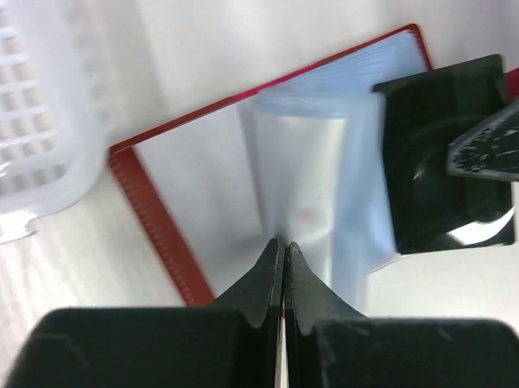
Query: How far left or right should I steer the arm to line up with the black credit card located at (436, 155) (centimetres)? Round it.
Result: right 7 cm
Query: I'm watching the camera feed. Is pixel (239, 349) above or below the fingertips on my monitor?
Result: below
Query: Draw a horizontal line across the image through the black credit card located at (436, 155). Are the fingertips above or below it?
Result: below
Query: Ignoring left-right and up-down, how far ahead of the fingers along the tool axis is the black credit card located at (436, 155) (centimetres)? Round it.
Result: roughly 4 cm
